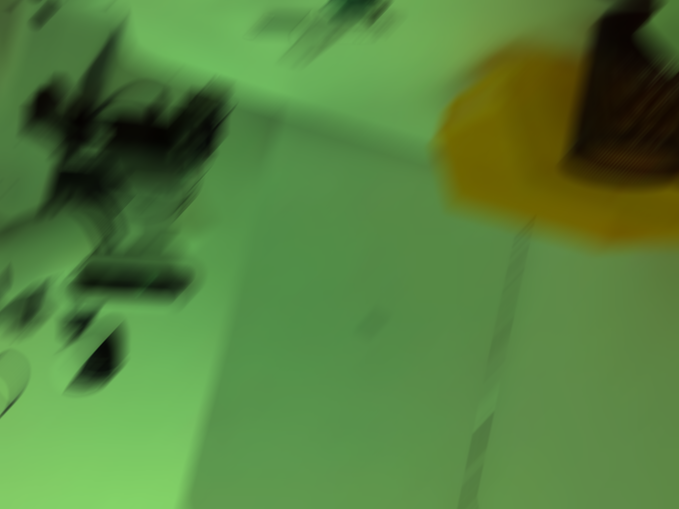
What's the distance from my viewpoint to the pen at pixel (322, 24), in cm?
57.8 cm from the camera.
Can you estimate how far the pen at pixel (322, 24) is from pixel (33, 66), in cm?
Looks like 166.4 cm.
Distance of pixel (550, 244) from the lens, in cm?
Estimated at 91.1 cm.
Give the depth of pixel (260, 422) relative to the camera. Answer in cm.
Estimated at 90.1 cm.
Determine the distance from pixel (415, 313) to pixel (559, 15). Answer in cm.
Approximately 53.4 cm.
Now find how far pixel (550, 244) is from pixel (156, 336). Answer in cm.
Roughly 174.0 cm.
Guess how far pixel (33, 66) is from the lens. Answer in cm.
The camera is 193.1 cm from pixel (33, 66).
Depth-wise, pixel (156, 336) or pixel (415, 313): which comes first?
Pixel (415, 313), by the look of it.
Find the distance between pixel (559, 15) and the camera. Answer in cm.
49.0 cm or so.
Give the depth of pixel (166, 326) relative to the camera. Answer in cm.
It's roughly 233.0 cm from the lens.
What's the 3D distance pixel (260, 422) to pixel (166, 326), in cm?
Somewhere around 152.3 cm.
